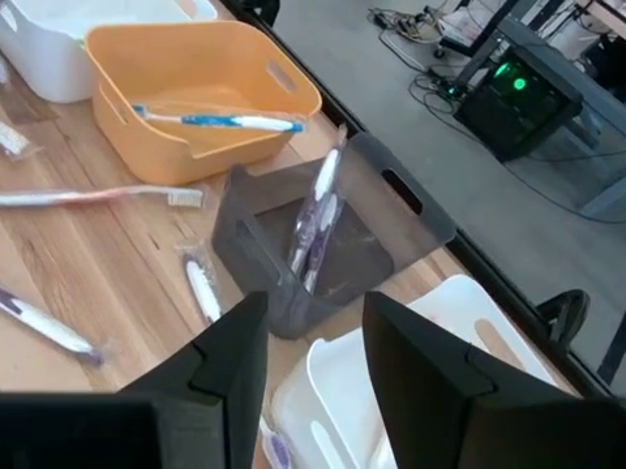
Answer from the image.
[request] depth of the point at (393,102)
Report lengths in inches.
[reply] 106.0
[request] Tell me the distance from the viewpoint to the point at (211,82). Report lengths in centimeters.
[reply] 48.4
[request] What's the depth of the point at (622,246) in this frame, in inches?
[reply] 112.5
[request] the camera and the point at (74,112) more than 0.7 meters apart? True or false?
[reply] false
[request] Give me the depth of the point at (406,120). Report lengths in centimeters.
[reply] 262.2
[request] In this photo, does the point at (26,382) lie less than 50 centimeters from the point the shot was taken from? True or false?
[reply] true
